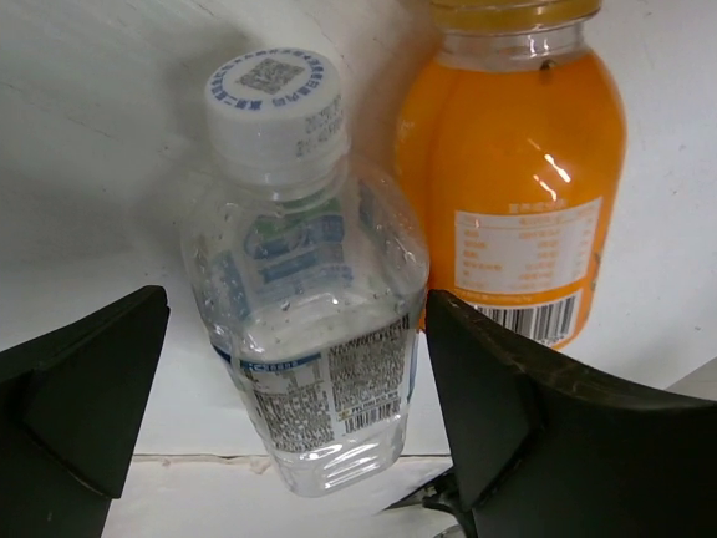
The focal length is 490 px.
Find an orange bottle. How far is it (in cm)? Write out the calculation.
Location: (509, 148)
Endpoints: (403, 106), (623, 153)
Apparent size = sqrt((623 - 403)^2 + (153 - 106)^2) = 225 px
Physical size ≈ 5.9 cm
Distance = focal length * physical size / apparent size = 490 * 5.9 / 225 = 12.8 cm
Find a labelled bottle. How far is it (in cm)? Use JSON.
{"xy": [304, 248], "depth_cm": 11.9}
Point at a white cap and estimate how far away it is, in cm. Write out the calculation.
Location: (274, 101)
Endpoints: (210, 129), (341, 107)
Apparent size = sqrt((341 - 210)^2 + (129 - 107)^2) = 133 px
Physical size ≈ 2.8 cm
Distance = focal length * physical size / apparent size = 490 * 2.8 / 133 = 10.3 cm
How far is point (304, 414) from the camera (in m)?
0.149
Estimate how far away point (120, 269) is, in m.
0.168
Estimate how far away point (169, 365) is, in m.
0.218
